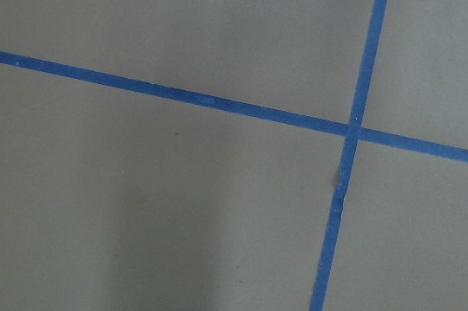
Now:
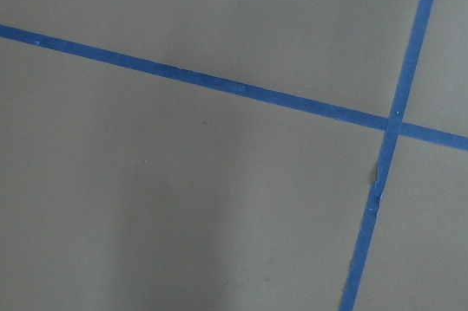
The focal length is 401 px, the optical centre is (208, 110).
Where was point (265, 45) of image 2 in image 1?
[231, 60]
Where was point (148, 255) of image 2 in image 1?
[126, 262]
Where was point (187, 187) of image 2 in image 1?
[163, 196]
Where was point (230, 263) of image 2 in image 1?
[205, 267]
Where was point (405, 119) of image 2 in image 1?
[363, 125]
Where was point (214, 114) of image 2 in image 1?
[185, 126]
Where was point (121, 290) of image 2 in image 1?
[102, 298]
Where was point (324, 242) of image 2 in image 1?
[293, 243]
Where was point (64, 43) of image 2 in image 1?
[42, 63]
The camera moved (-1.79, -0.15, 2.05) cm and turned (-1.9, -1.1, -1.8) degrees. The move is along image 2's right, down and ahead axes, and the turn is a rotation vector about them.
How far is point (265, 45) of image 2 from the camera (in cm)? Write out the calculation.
Same point in image 1: (231, 60)
Lens distortion: small
Without the rotation = (231, 60) rotated by (1.9, 1.1, 1.8) degrees = (241, 47)
Disparity in x = 241 − 265 = -24 px
Pixels from centre = 241 − 208 = 33 px
Depth = (focal length × move right − pixels from centre × move ahead) / disparity = (401 × (-1.79) − 33 × 2.05) / (-24) = (-717.79 − 67.65) / (-24) = -785.44 / (-24) = 32.7 cm
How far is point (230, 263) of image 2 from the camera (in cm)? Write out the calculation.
Same point in image 1: (205, 267)
Lens distortion: small
Without the rotation = (205, 267) rotated by (1.9, 1.1, 1.8) degrees = (208, 252)
Disparity in x = 208 − 230 = -22 px
Pixels from centre = 208 − 208 = 0 px
Depth = (focal length × move right − pixels from centre × move ahead) / disparity = (401 × (-1.79) − 0 × 2.05) / (-22) = (-717.79 − 0) / (-22) = -717.79 / (-22) = 32.6 cm
